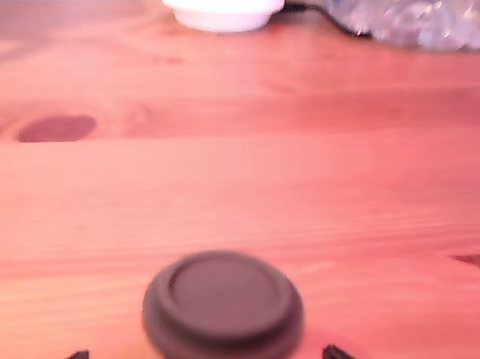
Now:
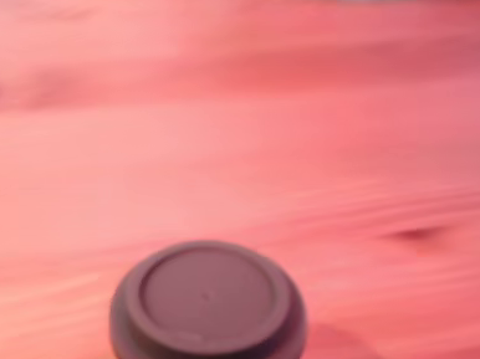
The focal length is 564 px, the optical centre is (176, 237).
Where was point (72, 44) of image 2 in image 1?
[167, 83]
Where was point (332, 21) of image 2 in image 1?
[417, 68]
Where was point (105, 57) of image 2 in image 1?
[196, 95]
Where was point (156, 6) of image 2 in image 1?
[245, 53]
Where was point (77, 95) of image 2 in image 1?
[170, 126]
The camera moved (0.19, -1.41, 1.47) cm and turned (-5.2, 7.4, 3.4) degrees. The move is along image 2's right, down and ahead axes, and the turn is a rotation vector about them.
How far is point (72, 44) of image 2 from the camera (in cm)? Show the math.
Match in image 1: (167, 83)
Lens distortion: small
Without the rotation = (167, 83) rotated by (5.2, -7.4, -3.4) degrees = (81, 27)
Disparity in y = 27 - 44 = -17 px
Pixels from centre = 27 - 237 = -210 px
Depth = (focal length × move down - pixels from centre × move ahead) / disparity = (564 × (-1.41) - (-210) × 1.47) / (-17) = (-795.24 - (-308.7)) / (-17) = -486.54 / (-17) = 28.6 cm
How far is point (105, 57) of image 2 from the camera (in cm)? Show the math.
Match in image 1: (196, 95)
Lens distortion: small
Without the rotation = (196, 95) rotated by (5.2, -7.4, -3.4) degrees = (112, 39)
Disparity in y = 39 - 57 = -18 px
Pixels from centre = 39 - 237 = -198 px
Depth = (focal length × move down - pixels from centre × move ahead) / disparity = (564 × (-1.41) - (-198) × 1.47) / (-18) = (-795.24 - (-291.06)) / (-18) = -504.18 / (-18) = 28.0 cm
